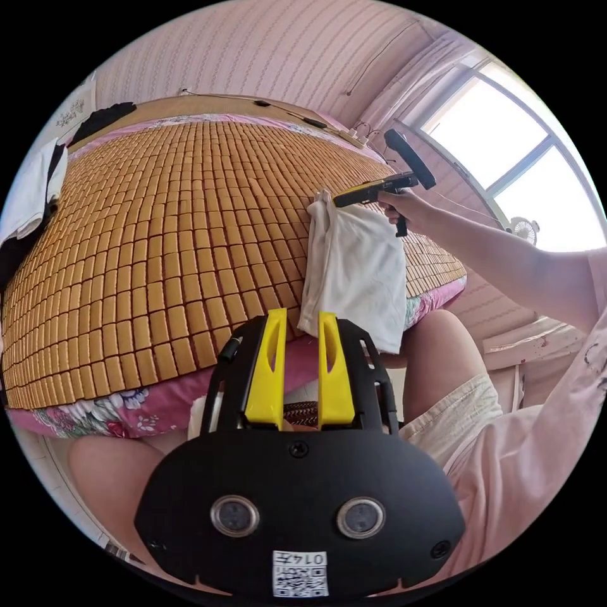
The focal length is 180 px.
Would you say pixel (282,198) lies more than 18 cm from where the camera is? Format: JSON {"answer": true}
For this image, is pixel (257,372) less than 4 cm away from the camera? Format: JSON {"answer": false}
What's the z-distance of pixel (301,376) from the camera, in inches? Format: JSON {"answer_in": 9.3}
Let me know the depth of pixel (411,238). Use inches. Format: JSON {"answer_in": 20.0}
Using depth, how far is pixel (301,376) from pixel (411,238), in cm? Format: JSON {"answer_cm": 56.2}
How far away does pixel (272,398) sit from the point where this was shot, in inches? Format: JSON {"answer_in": 2.6}
